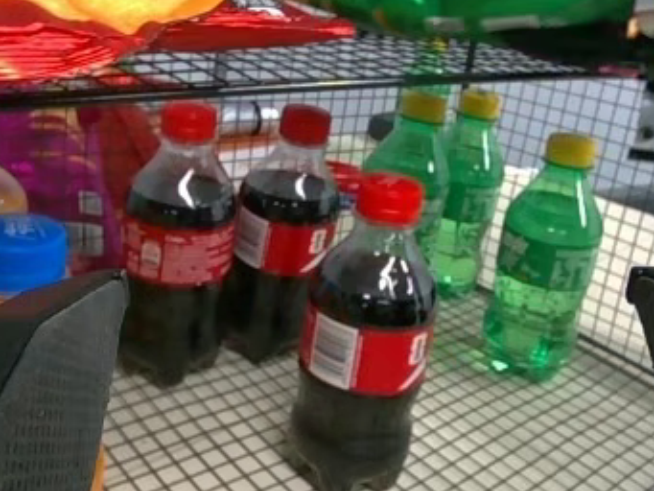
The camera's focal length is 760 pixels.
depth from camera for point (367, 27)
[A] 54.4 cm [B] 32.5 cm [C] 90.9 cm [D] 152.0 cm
B
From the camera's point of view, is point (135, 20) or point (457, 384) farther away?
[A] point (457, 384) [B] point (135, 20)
A
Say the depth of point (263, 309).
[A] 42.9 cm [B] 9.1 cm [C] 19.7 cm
A
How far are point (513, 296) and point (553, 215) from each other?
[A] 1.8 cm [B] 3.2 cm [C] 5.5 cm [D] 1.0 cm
C
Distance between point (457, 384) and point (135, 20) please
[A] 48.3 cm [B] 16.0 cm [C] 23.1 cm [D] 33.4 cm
D
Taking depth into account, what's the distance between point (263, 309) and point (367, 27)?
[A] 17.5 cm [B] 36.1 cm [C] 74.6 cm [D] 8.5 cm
A
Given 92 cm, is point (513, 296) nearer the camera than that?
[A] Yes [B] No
A
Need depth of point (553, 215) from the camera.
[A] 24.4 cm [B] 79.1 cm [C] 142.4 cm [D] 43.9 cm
D
